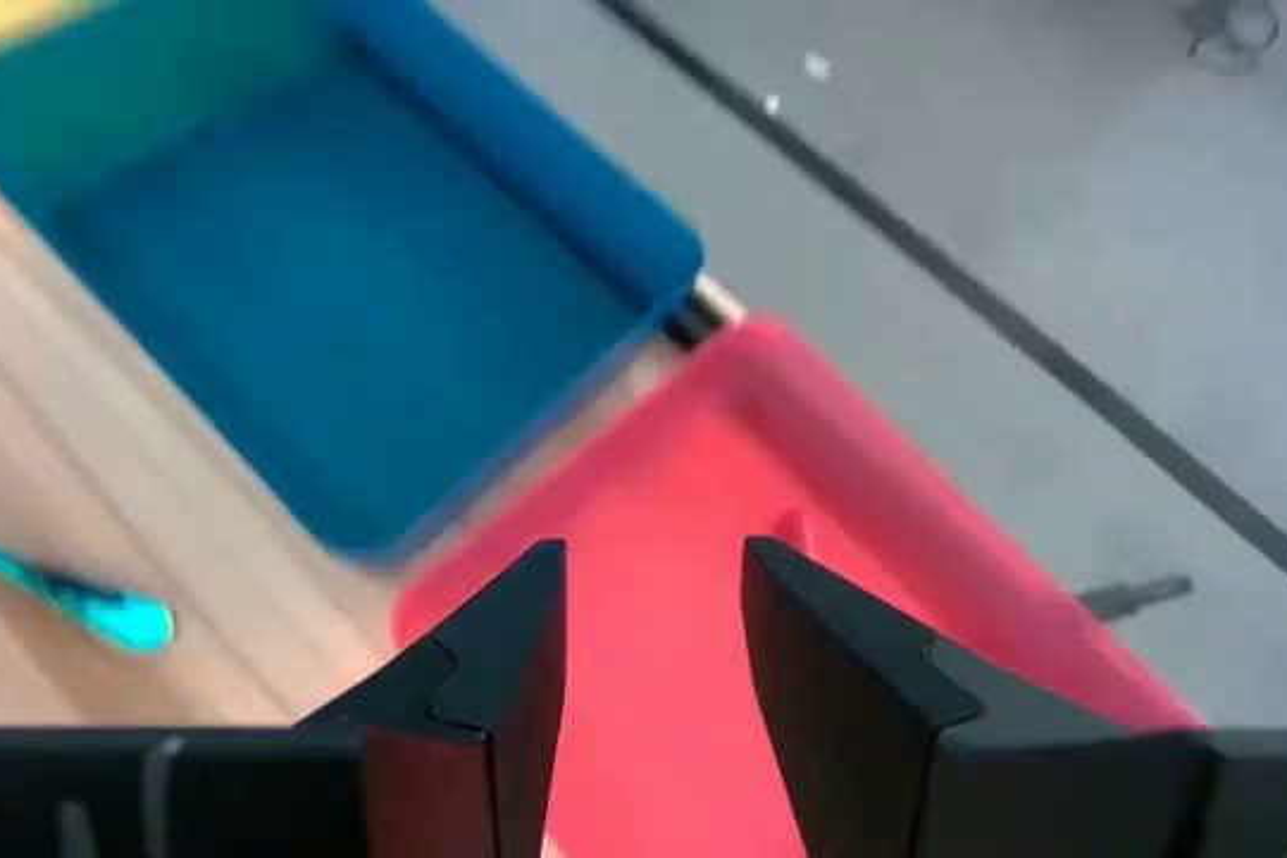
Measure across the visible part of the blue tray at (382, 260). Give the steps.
Physical span ≈ 19.0 cm
Edges: (146, 344), (473, 45)
Span in the image = √((473 − 146)² + (344 − 45)²) = 443 px
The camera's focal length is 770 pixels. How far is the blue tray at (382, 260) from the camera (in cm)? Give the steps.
Depth = focal length × physical span / span in the image = 770 × 19.0 / 443 = 33.0 cm
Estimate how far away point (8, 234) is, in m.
0.335
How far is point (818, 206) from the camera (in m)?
1.524
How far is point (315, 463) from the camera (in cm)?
31.6
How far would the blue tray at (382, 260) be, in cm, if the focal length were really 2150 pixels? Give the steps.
Depth = focal length × physical span / span in the image = 2150 × 19.0 / 443 = 92.2 cm
